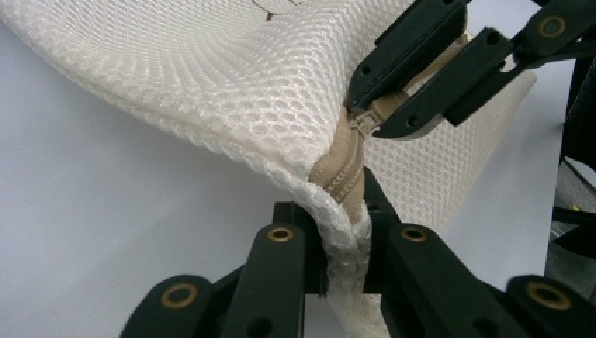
- Depth estimate for point column 510, row 14, please.
[A] 16.5 cm [B] 7.7 cm [C] 35.7 cm [D] 77.1 cm
- C
- Is the camera more than 20 cm away from point column 204, row 247?
[A] Yes [B] No
- B
- how far away is point column 162, row 268 from the camera in this shot
[A] 23.5 cm [B] 49.8 cm [C] 11.1 cm
- C
- What distance is point column 76, row 157 from the camera at?
[A] 26.6 cm [B] 57.4 cm [C] 12.3 cm
- C
- What's the camera depth reading for point column 152, row 202?
[A] 45.9 cm [B] 19.1 cm [C] 12.3 cm [D] 29.6 cm
- C
- Checking: how far is point column 131, row 264 from my camera right now?
[A] 50.6 cm [B] 23.5 cm [C] 10.9 cm [D] 5.0 cm
- C
